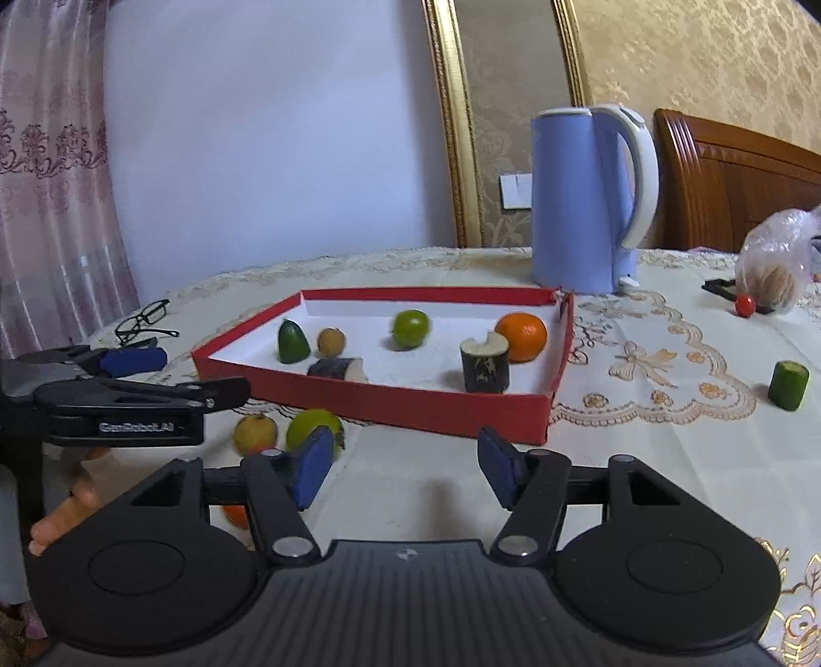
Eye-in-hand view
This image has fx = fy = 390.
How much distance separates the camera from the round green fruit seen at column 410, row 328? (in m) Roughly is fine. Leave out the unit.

0.34

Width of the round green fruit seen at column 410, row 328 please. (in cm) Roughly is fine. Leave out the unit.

4

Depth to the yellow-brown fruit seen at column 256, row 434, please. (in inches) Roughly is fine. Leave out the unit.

9

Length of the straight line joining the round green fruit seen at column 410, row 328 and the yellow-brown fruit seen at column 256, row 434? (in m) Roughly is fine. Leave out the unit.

0.17

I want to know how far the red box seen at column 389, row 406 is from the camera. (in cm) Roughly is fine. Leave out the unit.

24

